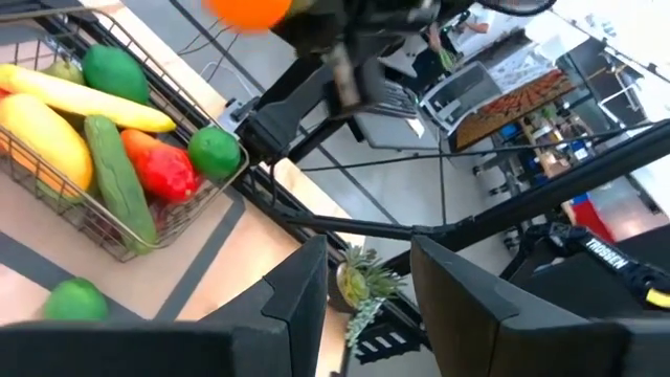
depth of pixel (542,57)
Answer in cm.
442.8 centimetres
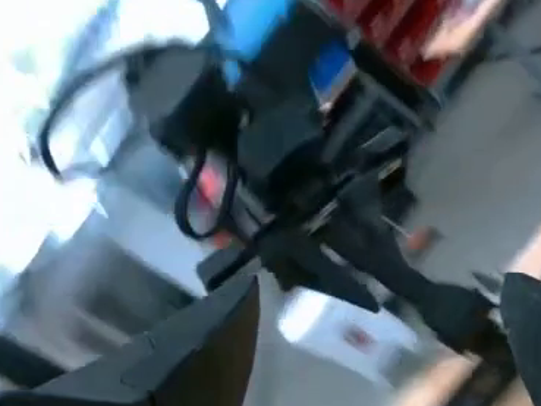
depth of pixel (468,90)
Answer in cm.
403.6 centimetres
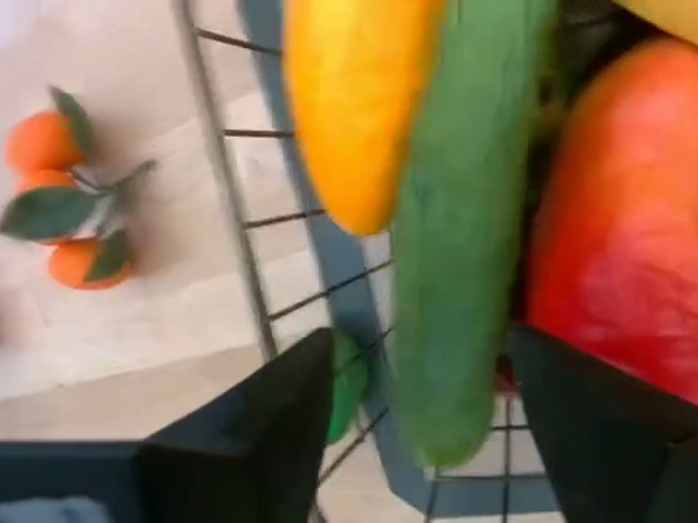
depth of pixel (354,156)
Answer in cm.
14.3 centimetres
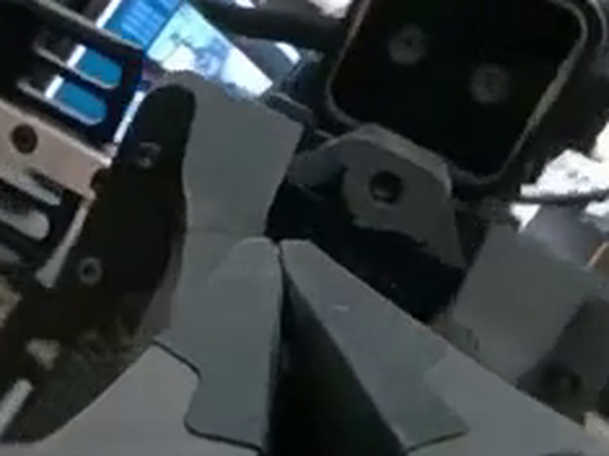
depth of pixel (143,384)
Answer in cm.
6.9 centimetres
